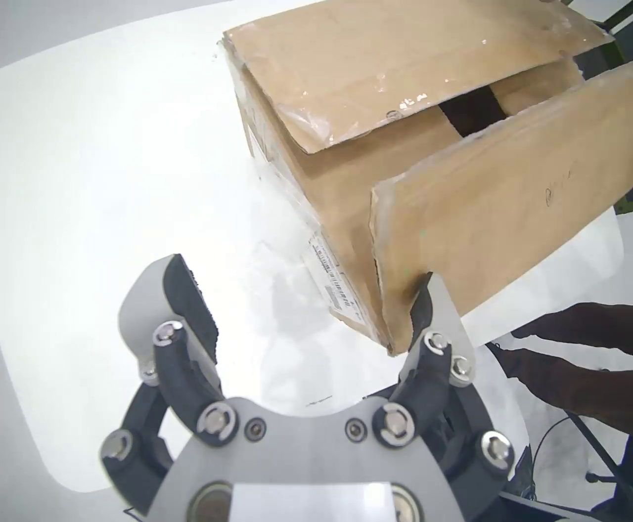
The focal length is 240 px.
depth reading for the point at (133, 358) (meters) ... 0.277
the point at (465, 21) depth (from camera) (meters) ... 0.171
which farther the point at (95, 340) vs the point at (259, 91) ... point at (95, 340)
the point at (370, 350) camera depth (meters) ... 0.315
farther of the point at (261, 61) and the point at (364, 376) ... point at (364, 376)
